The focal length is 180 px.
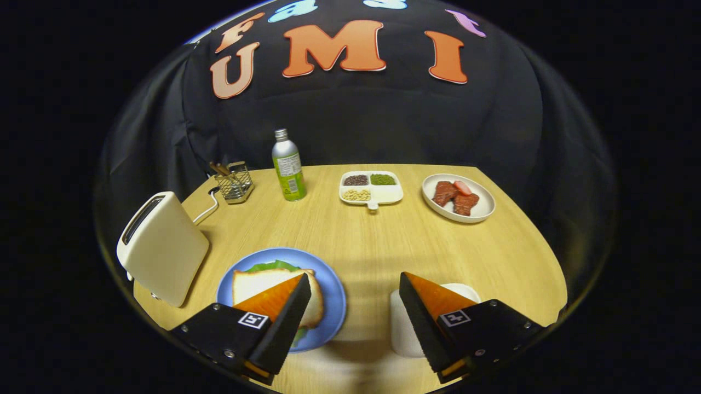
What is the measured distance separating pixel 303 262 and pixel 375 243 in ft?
0.454

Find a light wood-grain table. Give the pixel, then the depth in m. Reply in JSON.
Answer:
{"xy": [384, 241], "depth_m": 0.336}

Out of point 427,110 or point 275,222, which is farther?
point 427,110

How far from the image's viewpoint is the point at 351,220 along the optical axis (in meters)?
0.387

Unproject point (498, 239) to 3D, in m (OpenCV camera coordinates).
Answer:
(0.328, 0.094, 0.306)

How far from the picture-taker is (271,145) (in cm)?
65.7

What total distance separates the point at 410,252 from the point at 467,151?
0.603 m

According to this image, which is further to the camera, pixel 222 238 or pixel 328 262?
pixel 222 238

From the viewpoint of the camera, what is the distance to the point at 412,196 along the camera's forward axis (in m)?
0.455

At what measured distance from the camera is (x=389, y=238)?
342 mm

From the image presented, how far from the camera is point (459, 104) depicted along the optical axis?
0.485 metres

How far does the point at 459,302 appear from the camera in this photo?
0.267 ft

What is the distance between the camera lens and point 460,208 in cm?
38.3

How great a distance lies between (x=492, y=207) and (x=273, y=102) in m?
0.823

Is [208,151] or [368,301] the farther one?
[208,151]

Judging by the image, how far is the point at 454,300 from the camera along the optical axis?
0.282 ft

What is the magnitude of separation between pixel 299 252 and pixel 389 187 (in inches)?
11.72

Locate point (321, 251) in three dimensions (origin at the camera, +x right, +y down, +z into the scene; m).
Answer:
(-0.062, 0.100, 0.315)
